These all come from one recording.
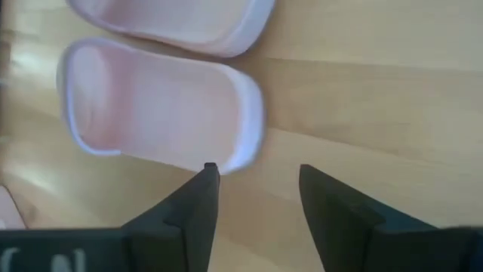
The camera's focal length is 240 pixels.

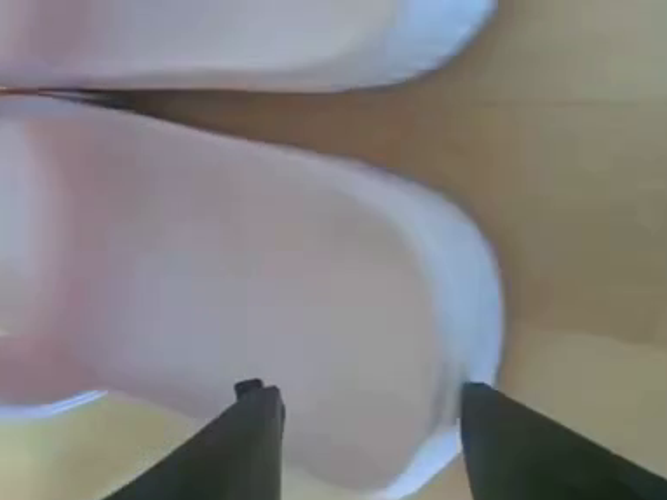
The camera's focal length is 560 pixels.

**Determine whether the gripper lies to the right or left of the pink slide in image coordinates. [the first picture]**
right

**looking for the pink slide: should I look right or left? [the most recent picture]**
left

